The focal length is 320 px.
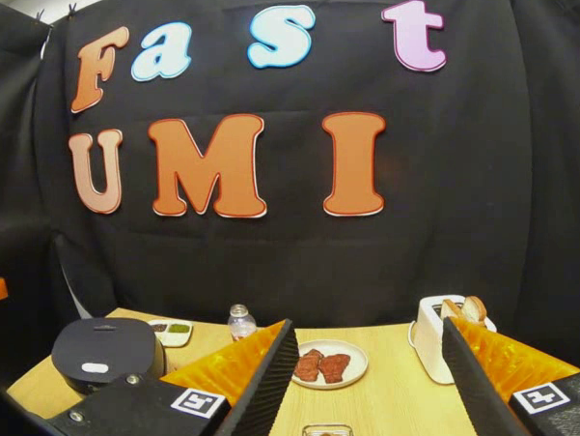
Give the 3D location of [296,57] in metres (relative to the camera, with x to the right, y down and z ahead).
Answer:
(-0.004, -0.511, 0.767)

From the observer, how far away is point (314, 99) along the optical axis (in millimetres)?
787

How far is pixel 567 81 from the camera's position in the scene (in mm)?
536

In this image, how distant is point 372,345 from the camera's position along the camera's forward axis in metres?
0.751

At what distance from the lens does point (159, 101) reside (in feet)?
2.788

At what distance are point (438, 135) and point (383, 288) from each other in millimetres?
542

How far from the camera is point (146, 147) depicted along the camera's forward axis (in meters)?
0.889

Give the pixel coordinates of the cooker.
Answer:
(107, 353)

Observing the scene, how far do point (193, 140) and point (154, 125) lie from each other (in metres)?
0.158

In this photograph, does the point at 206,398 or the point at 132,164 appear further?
the point at 132,164

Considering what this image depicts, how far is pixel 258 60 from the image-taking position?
781 millimetres

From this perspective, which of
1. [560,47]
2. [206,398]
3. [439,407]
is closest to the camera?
[206,398]

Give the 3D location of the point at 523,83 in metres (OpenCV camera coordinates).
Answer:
(0.749, -0.498, 0.698)

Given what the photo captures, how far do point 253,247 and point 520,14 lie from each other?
134.0cm

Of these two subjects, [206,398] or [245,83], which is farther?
[245,83]

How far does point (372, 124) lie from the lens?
0.779m

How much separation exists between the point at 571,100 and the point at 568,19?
0.330 metres

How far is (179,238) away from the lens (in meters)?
0.933
